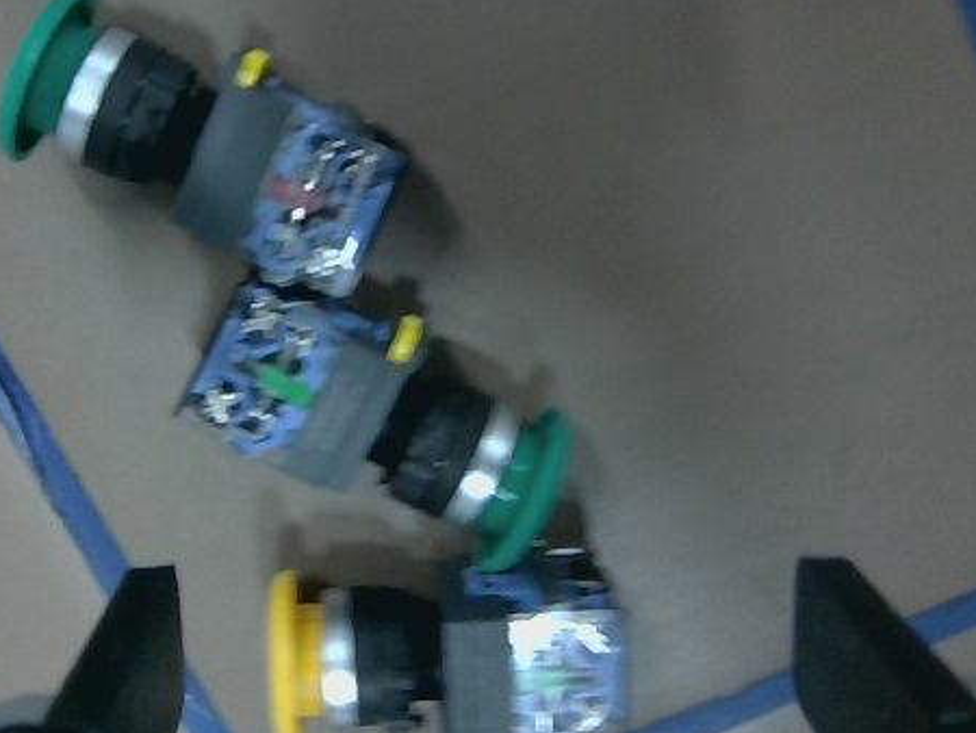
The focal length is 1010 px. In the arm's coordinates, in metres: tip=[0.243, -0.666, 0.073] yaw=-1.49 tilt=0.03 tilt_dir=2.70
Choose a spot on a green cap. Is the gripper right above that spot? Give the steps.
Green cap: pixel (55, 48)
Spot straight below the gripper: (466, 471)
Gap right in the image ≈ -0.079 m
Gap up in the image ≈ 0.088 m
Image right, in the arm's axes = (cos(yaw), sin(yaw)) = (cos(-1.49), sin(-1.49)) = (0.081, -0.997)
Image up, in the arm's axes = (-sin(yaw), cos(yaw)) = (0.997, 0.081)
Move = gap right · image right + gap up · image up = -0.079 · (0.081, -0.997) + 0.088 · (0.997, 0.081) = (0.081, 0.086) m
Target = tip + move = (0.243, -0.666) + (0.081, 0.086) = (0.324, -0.580) m
Length of the move = √(0.081² + 0.086²) = 0.118 m
Lined up (within 0.02 m)? 0.118 ≥ 0.02, so no
